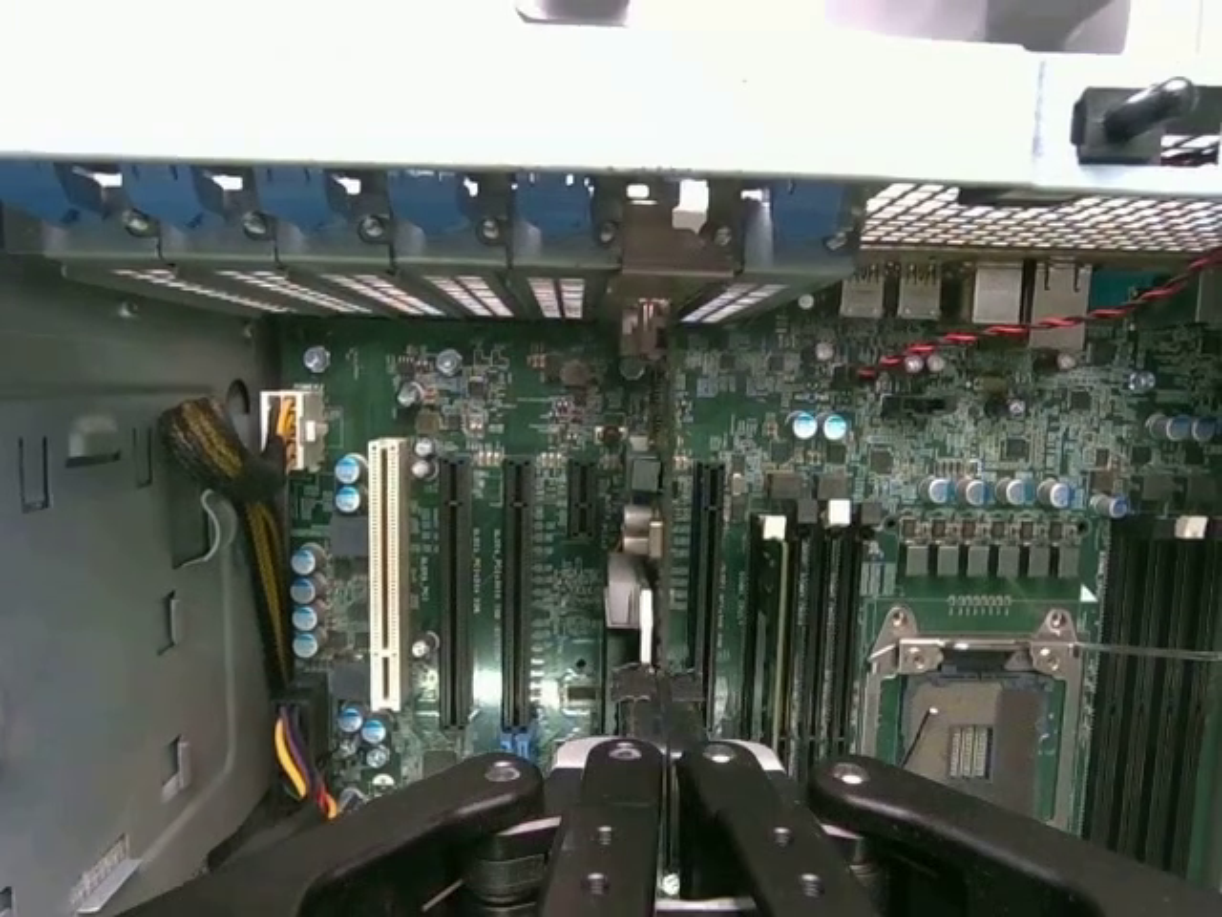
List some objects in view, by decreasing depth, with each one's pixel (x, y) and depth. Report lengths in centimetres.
- green motherboard: [974, 570]; 24.7 cm
- black cable bundle: [197, 434]; 17.4 cm

